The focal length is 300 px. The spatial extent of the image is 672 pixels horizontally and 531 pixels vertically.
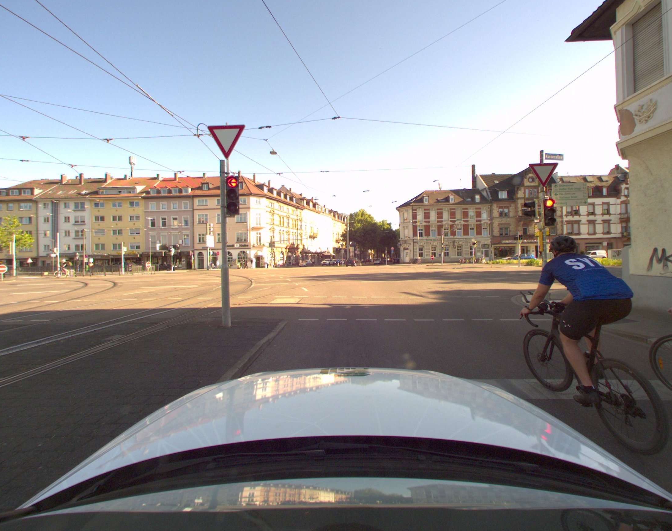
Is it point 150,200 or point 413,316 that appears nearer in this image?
point 413,316

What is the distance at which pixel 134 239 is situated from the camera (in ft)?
194

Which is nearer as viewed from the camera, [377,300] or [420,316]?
[420,316]

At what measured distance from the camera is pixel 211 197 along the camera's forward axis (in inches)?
2294

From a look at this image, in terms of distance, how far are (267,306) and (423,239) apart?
52099 millimetres

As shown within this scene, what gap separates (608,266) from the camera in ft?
8.60

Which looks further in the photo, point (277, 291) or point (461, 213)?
point (461, 213)

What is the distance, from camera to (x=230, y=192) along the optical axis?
6307mm

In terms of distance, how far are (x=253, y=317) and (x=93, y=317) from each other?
4190 millimetres

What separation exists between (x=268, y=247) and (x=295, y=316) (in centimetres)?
5497

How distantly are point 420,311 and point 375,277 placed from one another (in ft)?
36.5

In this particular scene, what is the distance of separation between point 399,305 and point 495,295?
438 centimetres

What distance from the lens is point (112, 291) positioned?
47.2 feet

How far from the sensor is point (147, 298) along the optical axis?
1122 cm

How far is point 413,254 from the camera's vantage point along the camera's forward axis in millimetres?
57124

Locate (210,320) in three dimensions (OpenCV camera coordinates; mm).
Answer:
(-2917, 1248, 7027)

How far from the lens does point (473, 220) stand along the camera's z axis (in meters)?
56.5

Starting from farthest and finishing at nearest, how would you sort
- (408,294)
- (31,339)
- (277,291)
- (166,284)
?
(166,284) > (277,291) > (408,294) > (31,339)

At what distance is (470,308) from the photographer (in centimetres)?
843

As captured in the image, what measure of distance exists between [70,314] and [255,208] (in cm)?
5232

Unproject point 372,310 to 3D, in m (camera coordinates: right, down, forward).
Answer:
(1.01, 1.20, 8.18)

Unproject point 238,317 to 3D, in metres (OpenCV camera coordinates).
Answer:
(-2.36, 1.23, 7.30)

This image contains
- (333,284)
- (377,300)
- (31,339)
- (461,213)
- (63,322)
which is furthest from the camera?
(461,213)
